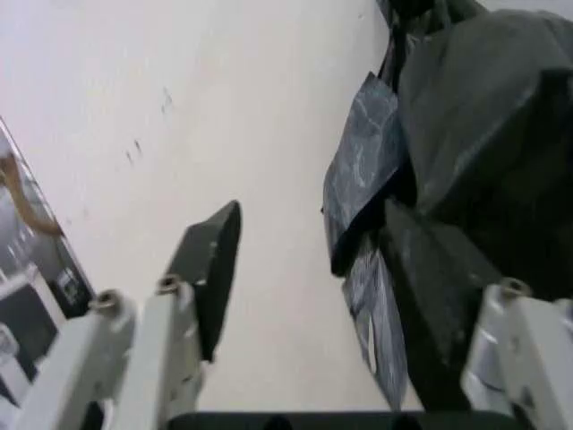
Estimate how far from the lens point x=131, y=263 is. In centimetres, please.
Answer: It's roughly 57.8 cm from the lens.
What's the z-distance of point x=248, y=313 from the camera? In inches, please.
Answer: Maybe 19.0 in.
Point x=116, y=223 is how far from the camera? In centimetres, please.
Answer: Looks like 56.5 cm.
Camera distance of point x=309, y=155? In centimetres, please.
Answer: Its depth is about 36.6 cm.
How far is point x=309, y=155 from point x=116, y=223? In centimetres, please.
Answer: ~41.7 cm
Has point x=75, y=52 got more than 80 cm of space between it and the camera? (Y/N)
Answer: N
